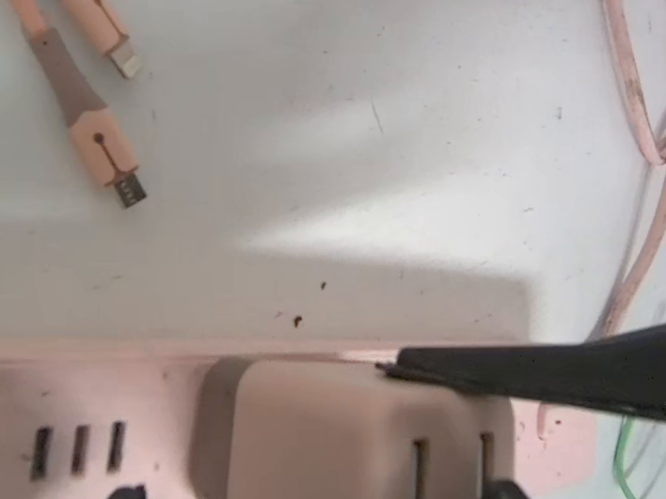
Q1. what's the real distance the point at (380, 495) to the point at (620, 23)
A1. 29.2 centimeters.

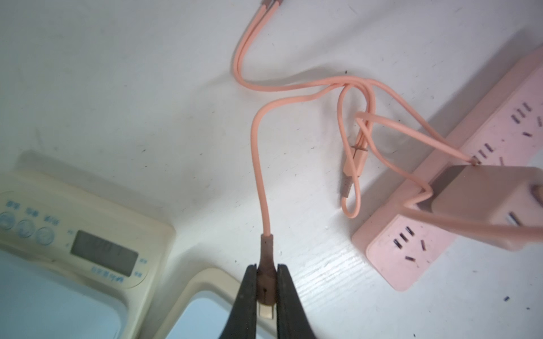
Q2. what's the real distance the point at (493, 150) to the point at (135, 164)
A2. 28.1 centimeters.

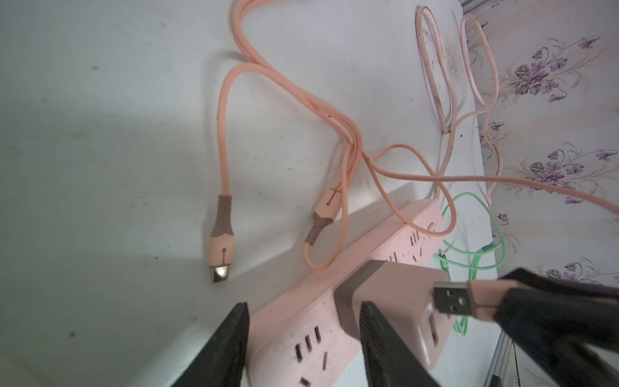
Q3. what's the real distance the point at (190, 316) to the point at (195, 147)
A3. 7.3 centimeters.

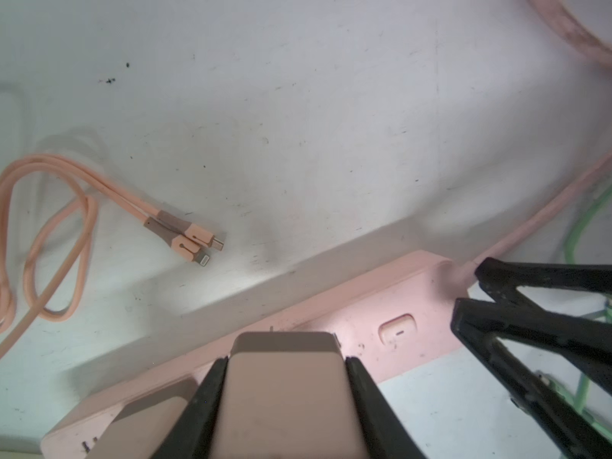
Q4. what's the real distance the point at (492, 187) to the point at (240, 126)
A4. 14.3 centimeters.

